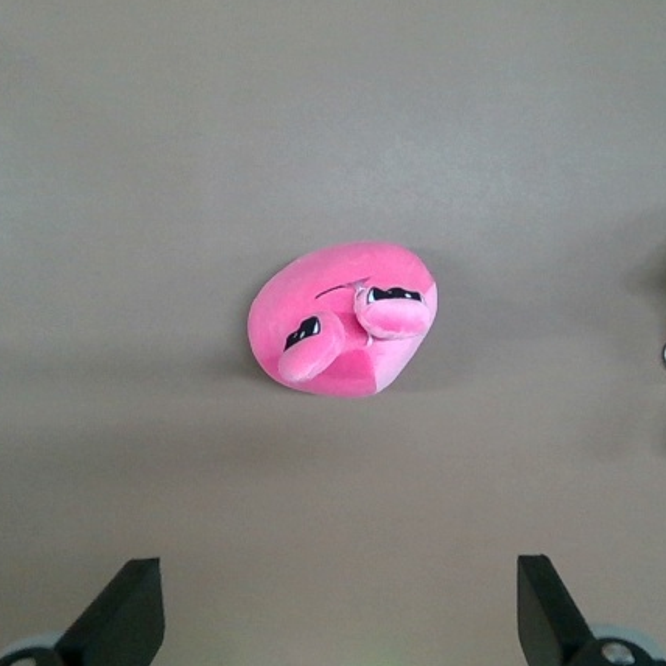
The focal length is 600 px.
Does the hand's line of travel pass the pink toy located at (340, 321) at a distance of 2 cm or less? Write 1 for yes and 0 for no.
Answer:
0
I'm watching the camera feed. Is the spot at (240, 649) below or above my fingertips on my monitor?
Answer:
below
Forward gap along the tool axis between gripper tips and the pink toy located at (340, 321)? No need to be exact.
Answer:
~33 cm
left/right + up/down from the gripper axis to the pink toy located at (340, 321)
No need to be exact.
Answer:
2 cm to the left and 4 cm up
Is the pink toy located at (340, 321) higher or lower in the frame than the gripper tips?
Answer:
higher
